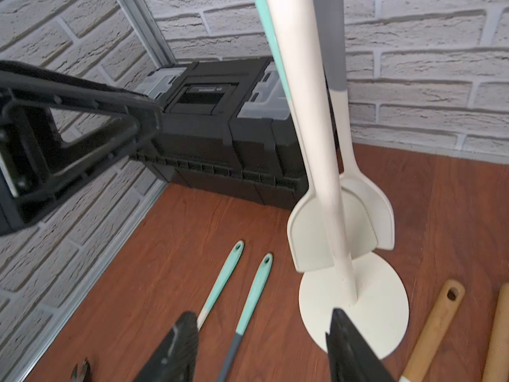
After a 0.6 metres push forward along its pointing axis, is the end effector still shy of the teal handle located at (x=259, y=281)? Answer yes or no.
no

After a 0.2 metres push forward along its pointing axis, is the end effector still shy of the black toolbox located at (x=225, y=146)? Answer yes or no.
yes

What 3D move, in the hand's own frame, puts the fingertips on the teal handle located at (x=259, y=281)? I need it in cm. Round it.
left: 1 centimetre, down: 24 centimetres, forward: 24 centimetres

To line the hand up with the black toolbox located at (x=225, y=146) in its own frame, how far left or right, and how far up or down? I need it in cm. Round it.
left: 6 centimetres, down: 6 centimetres

